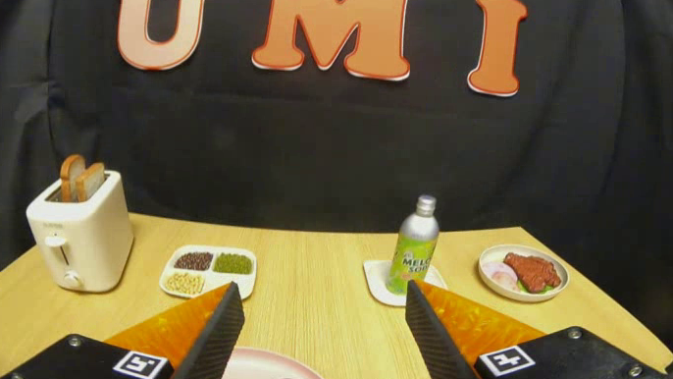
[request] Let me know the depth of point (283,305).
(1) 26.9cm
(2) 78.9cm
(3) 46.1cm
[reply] 3
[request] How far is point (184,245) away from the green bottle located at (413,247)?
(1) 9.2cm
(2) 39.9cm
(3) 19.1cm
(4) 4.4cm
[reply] 2
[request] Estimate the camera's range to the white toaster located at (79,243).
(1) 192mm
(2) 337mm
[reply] 2
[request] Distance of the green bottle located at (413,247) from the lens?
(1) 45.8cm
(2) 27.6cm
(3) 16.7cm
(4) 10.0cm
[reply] 1
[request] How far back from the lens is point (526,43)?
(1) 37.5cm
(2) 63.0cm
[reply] 2
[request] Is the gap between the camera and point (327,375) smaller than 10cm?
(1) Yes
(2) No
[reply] 2
